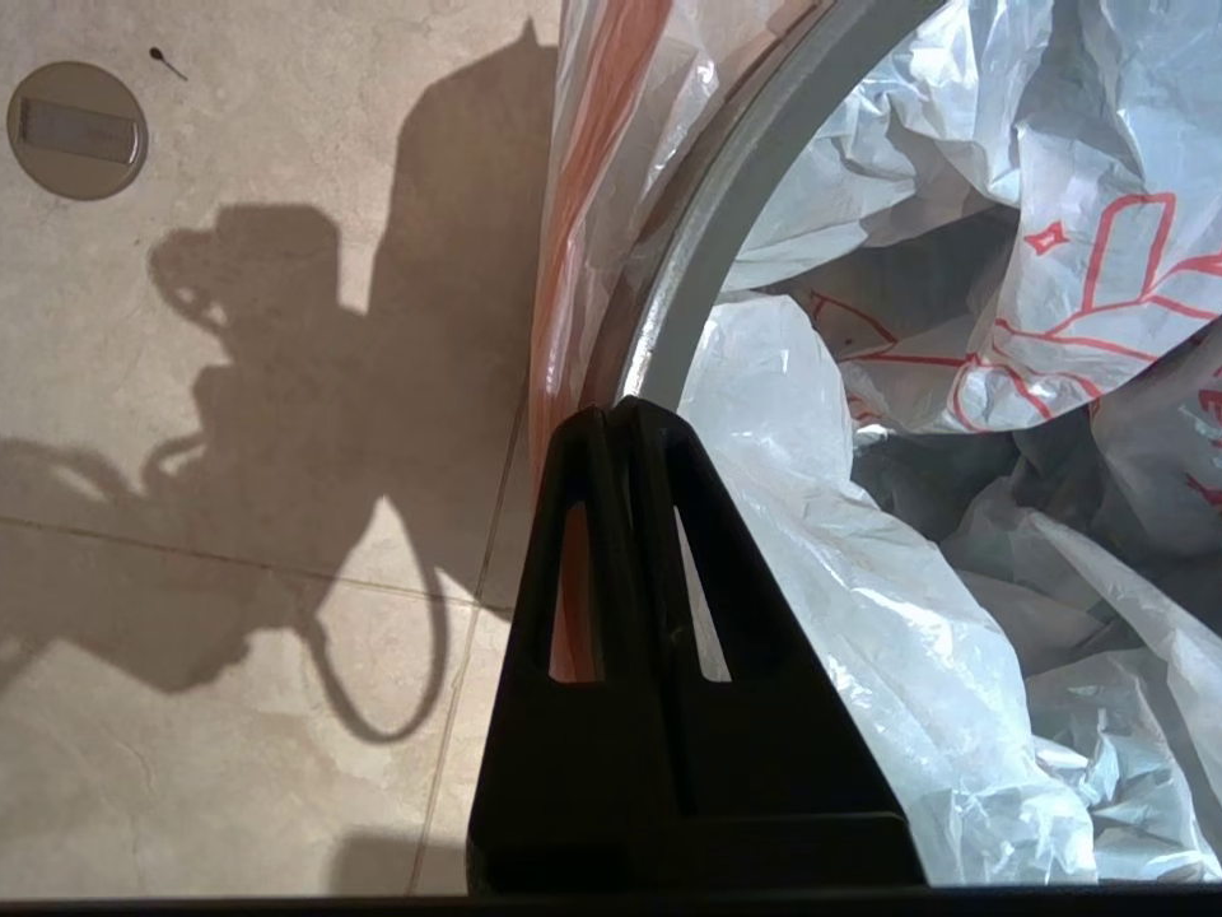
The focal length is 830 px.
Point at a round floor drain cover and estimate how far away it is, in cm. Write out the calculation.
Location: (79, 138)
Opposite edges: (31, 176), (123, 84)
Size in pixels = sqrt((123 - 31)^2 + (176 - 84)^2) = 130 px
Physical size ≈ 5.8 cm
Distance from the camera = focal length * physical size / size in pixels = 830 * 5.8 / 130 = 37.0 cm
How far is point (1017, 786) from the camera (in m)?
0.18
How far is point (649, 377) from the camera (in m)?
0.13
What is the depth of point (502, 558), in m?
0.42
